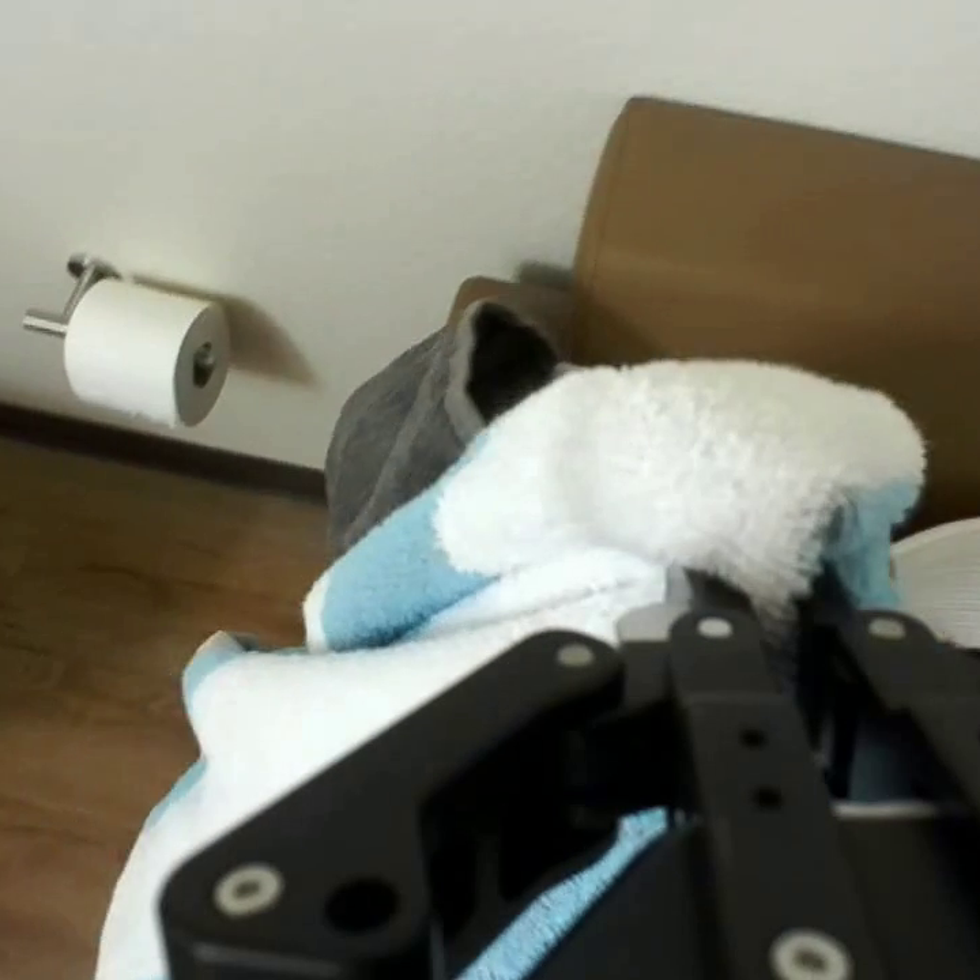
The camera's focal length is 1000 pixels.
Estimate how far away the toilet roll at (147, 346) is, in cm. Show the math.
Real size ≈ 11.6 cm
Edges: (130, 413), (161, 292)
Size in the image = √((161 − 130)² + (413 − 292)²) = 125 px
Distance = focal length × real size / size in the image = 1000 × 11.6 / 125 = 92.8 cm
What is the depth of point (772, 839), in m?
0.084
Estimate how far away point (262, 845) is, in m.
0.090
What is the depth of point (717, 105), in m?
0.609
